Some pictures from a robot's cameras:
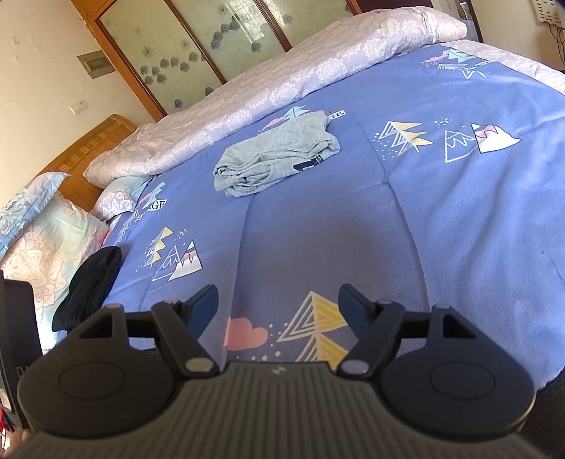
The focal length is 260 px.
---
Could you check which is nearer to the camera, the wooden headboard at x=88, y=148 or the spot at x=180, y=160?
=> spot at x=180, y=160
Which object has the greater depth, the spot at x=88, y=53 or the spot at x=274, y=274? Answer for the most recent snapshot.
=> spot at x=88, y=53
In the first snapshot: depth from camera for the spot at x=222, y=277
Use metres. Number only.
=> 0.380
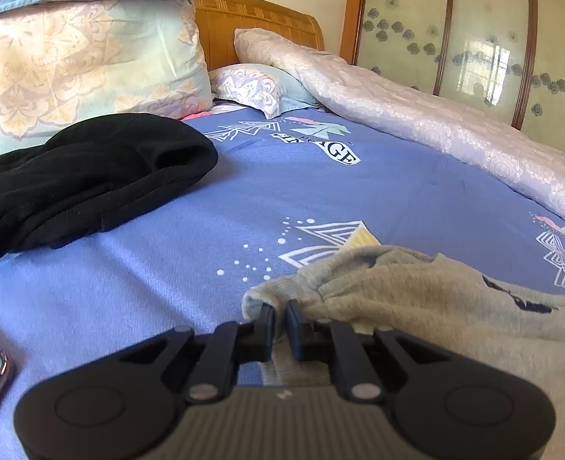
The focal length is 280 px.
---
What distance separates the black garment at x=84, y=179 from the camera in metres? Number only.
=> 0.197
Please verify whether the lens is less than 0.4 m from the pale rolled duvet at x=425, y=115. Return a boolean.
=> false
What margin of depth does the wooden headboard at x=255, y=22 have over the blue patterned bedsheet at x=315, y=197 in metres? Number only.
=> 0.608
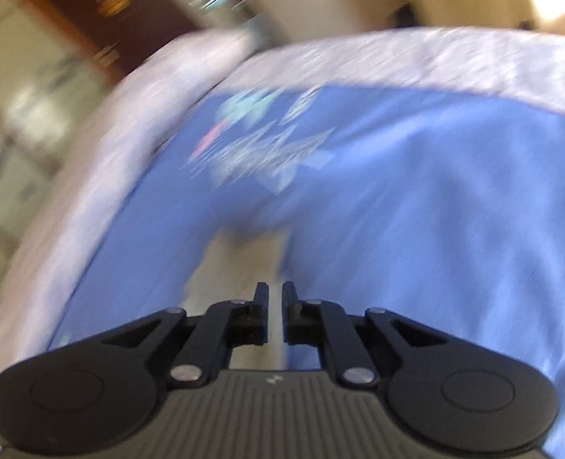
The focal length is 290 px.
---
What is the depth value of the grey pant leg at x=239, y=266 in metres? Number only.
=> 0.239
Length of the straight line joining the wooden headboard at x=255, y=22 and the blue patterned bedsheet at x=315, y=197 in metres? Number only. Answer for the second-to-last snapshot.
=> 1.026
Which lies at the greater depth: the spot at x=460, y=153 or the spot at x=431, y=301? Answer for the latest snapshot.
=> spot at x=460, y=153
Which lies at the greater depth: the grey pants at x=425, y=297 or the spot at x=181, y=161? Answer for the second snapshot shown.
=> spot at x=181, y=161
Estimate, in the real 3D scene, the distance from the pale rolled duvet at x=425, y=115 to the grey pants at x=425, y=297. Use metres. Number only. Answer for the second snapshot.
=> 0.595
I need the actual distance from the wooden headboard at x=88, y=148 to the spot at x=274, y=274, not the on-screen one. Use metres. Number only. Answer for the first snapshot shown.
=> 1.542
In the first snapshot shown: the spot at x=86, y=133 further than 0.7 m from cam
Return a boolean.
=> true
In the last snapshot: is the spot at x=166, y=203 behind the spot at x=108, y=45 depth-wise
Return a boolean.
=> false
